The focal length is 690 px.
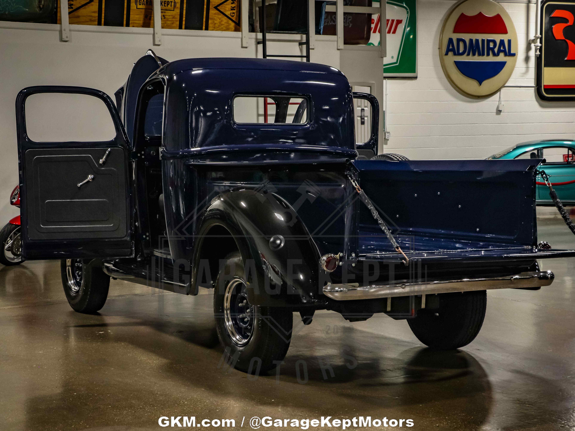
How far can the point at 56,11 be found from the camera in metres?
8.64

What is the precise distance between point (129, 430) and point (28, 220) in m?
1.97

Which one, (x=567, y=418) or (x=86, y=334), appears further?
(x=86, y=334)

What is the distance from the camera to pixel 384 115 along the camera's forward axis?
15408 millimetres

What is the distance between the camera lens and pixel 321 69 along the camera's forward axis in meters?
4.64

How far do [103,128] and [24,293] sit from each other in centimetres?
312

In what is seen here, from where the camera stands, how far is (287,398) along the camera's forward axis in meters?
3.45

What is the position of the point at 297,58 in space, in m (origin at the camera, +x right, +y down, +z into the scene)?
(0.14, -2.27, 9.90)

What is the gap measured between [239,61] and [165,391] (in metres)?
2.18

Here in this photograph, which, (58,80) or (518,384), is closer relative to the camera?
(518,384)

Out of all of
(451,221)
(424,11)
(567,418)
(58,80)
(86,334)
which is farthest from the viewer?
(424,11)

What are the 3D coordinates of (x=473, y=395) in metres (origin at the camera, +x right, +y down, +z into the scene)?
(0.96, 0.93, 3.53)

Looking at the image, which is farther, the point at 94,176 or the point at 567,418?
the point at 94,176

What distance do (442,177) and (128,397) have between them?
207 centimetres

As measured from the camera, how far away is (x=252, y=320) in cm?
380

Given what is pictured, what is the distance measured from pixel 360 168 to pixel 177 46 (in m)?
5.85

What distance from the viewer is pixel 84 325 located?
17.2ft

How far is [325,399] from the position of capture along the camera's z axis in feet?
11.3

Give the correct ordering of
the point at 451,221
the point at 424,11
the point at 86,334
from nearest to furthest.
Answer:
1. the point at 451,221
2. the point at 86,334
3. the point at 424,11

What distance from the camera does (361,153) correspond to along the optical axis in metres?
5.60

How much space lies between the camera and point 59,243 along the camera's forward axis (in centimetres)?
453

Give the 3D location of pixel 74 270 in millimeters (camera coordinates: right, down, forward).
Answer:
(-1812, 467, 5823)

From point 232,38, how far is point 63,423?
7262 mm
